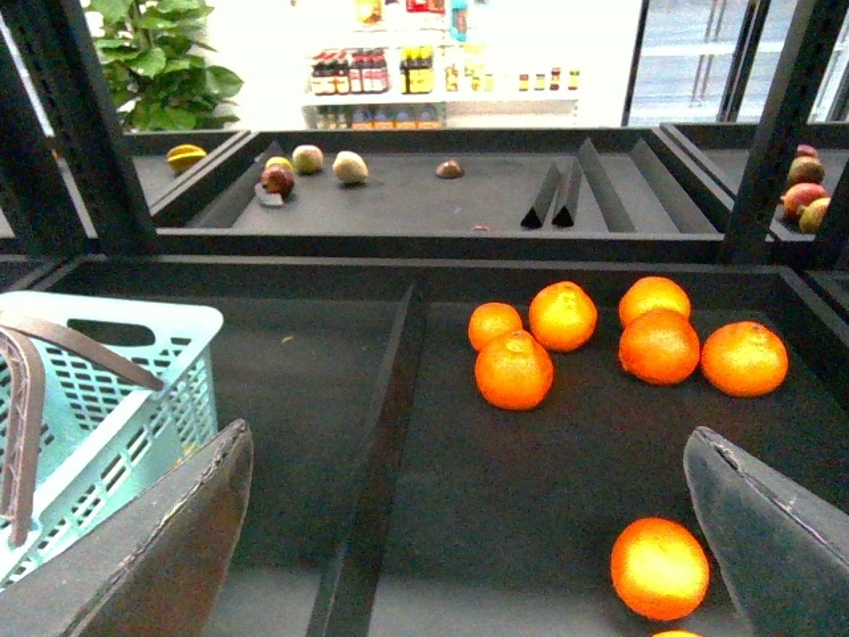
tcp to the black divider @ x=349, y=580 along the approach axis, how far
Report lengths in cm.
20 cm.
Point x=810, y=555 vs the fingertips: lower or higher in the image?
Lower.
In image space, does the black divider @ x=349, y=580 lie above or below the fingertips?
Below.
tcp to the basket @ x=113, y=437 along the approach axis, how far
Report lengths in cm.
22 cm.
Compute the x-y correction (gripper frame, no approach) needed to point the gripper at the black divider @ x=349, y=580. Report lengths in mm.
Left: 72 mm, then down: 335 mm.
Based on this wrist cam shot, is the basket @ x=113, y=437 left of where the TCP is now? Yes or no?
Yes.
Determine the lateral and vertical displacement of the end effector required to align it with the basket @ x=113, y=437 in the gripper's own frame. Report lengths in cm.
Left: 24 cm, then down: 20 cm.
